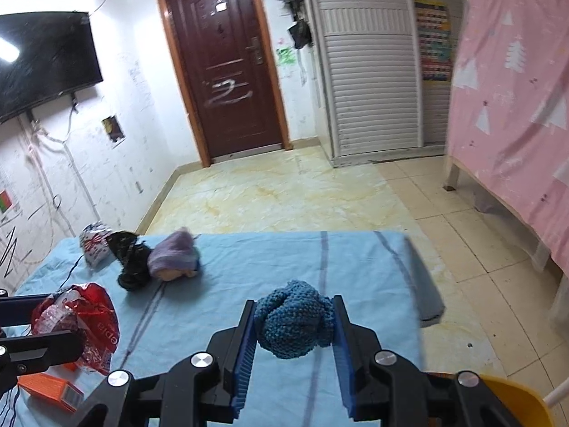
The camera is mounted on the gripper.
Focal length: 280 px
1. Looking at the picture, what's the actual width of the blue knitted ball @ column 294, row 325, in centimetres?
3.1
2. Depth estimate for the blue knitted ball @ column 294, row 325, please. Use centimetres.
9.9
